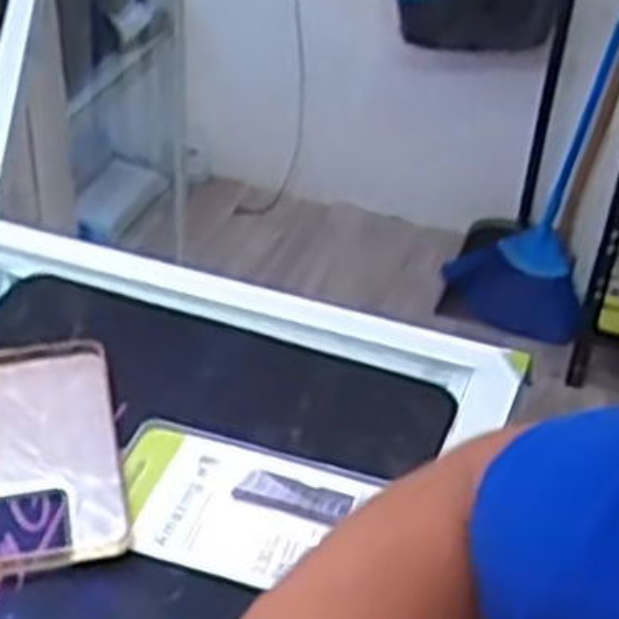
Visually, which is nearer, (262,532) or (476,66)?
(262,532)

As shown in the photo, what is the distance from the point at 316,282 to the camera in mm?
2967

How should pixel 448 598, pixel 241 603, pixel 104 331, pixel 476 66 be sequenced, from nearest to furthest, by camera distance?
pixel 448 598, pixel 241 603, pixel 104 331, pixel 476 66

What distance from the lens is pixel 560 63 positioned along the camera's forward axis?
2.650 m

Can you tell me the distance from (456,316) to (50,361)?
1876 mm

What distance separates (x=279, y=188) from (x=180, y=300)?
2.143 metres

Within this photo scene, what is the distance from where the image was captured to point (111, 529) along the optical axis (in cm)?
53.7

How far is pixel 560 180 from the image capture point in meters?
2.634

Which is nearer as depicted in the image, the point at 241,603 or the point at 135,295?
the point at 241,603

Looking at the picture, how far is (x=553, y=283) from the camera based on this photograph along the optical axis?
2528 mm

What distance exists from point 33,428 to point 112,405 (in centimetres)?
4.5

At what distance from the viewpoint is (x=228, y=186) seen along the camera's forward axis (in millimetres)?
2706

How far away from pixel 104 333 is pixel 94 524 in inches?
6.58

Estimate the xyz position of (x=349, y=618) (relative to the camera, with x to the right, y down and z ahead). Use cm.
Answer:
(1.5, 11.4, 40.8)

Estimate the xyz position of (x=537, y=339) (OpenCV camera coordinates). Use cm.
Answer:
(49.4, 7.0, 249.9)

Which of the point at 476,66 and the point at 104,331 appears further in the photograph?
the point at 476,66

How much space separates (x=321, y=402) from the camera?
648 mm

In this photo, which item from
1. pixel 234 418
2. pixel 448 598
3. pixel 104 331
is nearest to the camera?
pixel 448 598

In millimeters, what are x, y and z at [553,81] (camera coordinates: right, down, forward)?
(554, -516, 2678)

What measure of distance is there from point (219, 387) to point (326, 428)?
2.65 inches

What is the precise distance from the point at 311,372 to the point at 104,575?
0.658ft

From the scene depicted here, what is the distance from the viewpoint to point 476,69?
100.65 inches

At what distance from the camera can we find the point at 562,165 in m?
2.639
